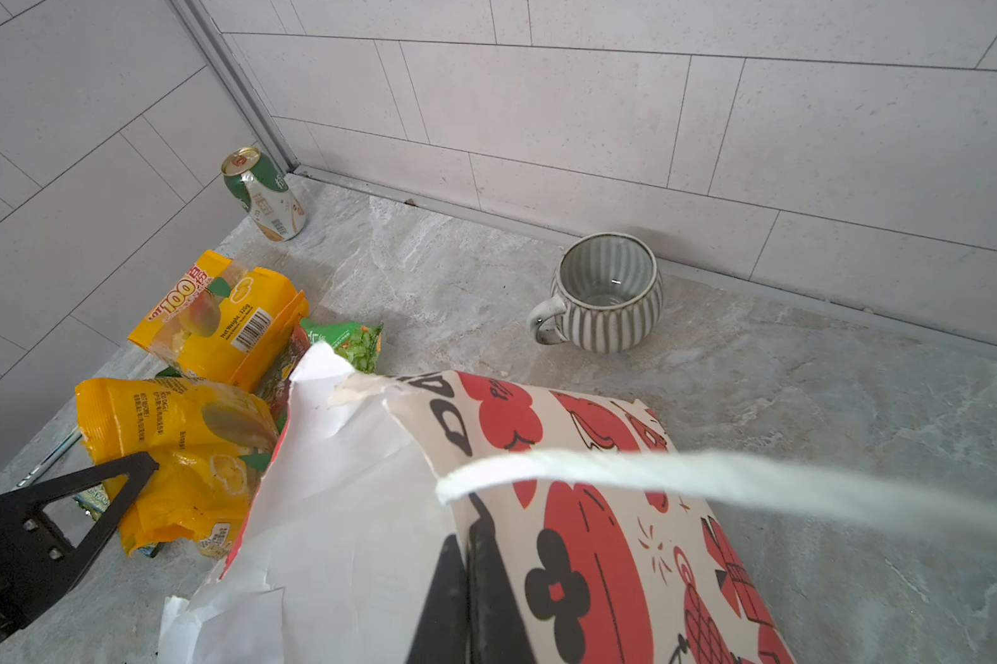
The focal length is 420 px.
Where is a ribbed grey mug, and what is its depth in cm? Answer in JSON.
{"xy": [601, 309], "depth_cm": 35.9}
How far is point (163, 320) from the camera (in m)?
0.486
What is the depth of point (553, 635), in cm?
8.9
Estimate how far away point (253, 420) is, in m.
0.379
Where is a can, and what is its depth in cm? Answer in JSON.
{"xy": [256, 183], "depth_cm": 55.1}
